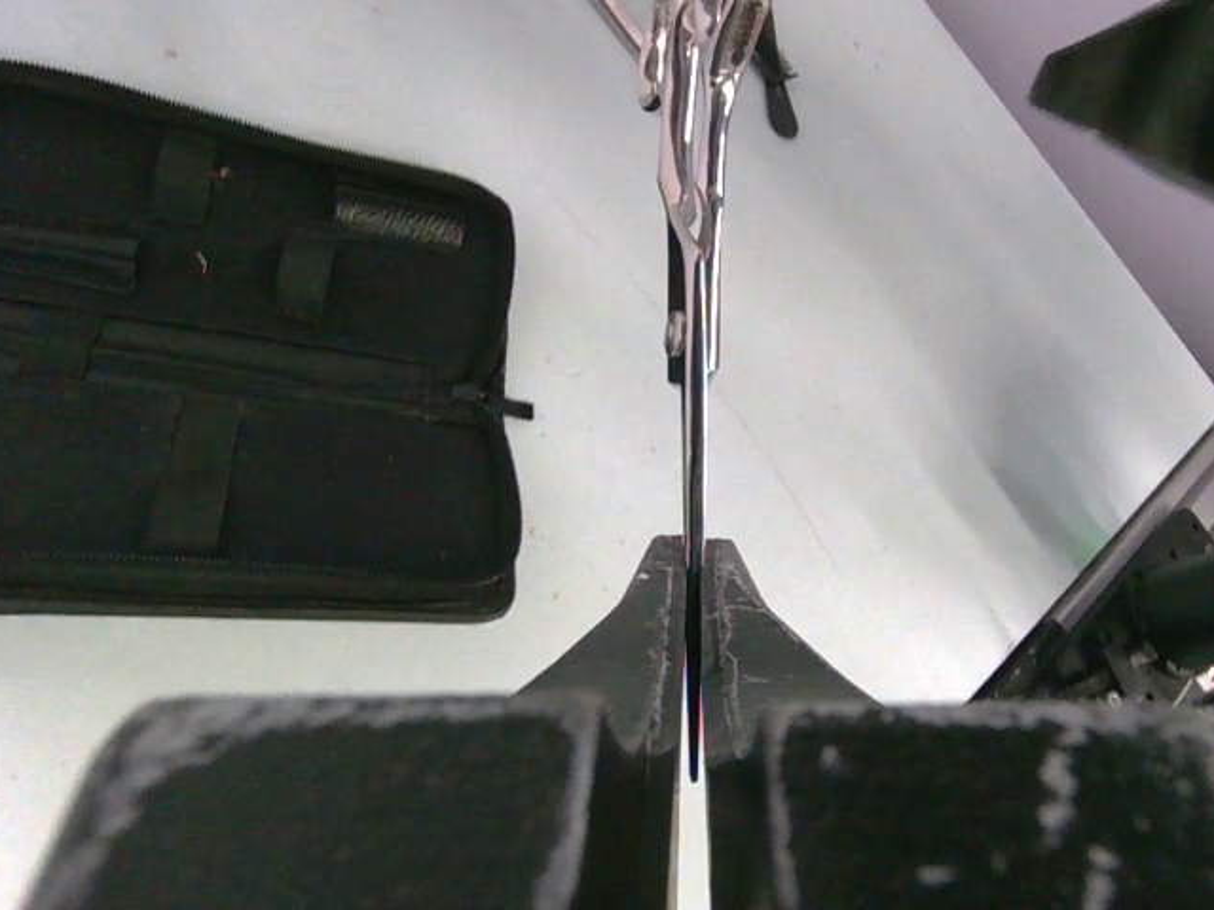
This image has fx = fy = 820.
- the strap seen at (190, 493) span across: 2.0 centimeters
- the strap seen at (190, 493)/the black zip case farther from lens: the black zip case
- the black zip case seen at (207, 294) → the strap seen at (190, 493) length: 9.2 centimeters
